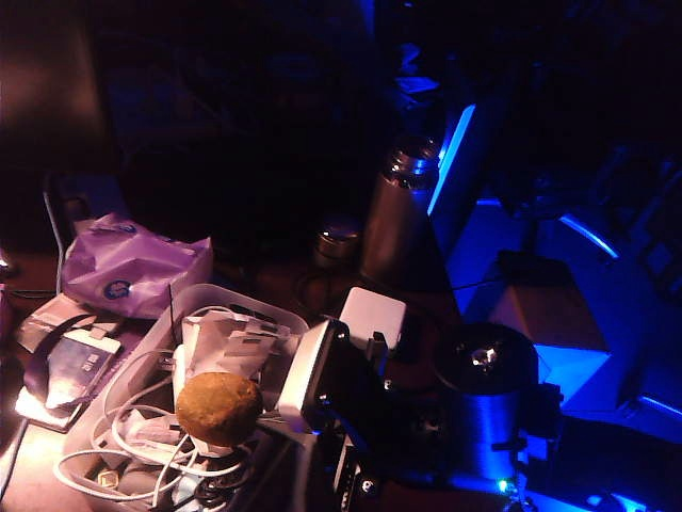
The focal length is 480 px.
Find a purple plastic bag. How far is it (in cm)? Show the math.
Position in the image: (119, 269)
Edges: (67, 251), (193, 284)
Apparent size = √((193 − 67)² + (284 − 251)²) = 130 px
Real size ≈ 14.0 cm
Depth = focal length × real size / apparent size = 480 × 14.0 / 130 = 51.7 cm
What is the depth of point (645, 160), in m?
1.636
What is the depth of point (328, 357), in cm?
30.0
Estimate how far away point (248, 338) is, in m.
0.467
